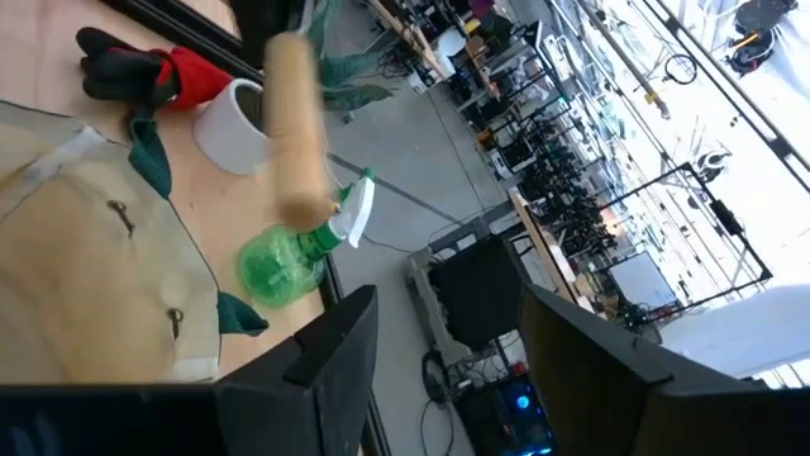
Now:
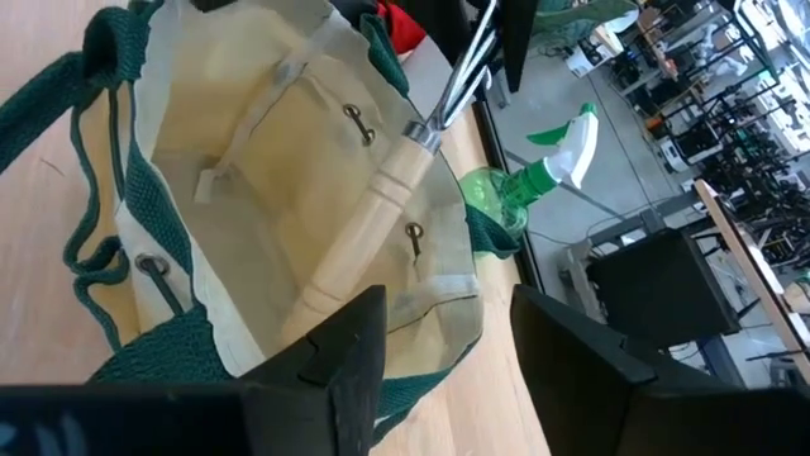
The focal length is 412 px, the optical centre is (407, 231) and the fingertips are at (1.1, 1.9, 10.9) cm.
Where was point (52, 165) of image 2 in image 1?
out of view
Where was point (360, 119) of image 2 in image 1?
[124, 213]
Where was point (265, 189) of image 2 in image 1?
[23, 273]
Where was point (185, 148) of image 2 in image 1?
out of view
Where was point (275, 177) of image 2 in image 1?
[34, 264]
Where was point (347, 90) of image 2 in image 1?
[109, 187]
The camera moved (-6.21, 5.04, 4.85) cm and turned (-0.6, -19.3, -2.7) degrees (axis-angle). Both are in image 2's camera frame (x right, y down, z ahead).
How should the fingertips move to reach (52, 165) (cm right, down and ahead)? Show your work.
Match in image 1: out of view, so can't triangulate
Estimated depth ≈ 22.0 cm
Right of the camera ≈ -19.2 cm
Down from the camera ≈ -3.6 cm
From the fingertips = (right, down, depth) - fingertips = (-19.2, -3.6, 22.0) - (1.1, 1.9, 10.9) = (-20.3, -5.5, 11.1) cm
Between the fingers? no
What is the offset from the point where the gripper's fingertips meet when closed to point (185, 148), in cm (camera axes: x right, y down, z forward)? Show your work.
Match in image 1: out of view, so can't triangulate
Estimated depth ≈ 26.1 cm
Right of the camera = (x - centre x) · depth / focal length = (185 - 407) · 26.1 / 412 = -14.1 cm
Down from the camera = (y - centre y) · depth / focal length = (148 - 231) · 26.1 / 412 = -5.3 cm
From the fingertips = (right, down, depth) - fingertips = (-14.1, -5.3, 26.1) - (1.1, 1.9, 10.9) = (-15.2, -7.2, 15.2) cm
Between the fingers? no
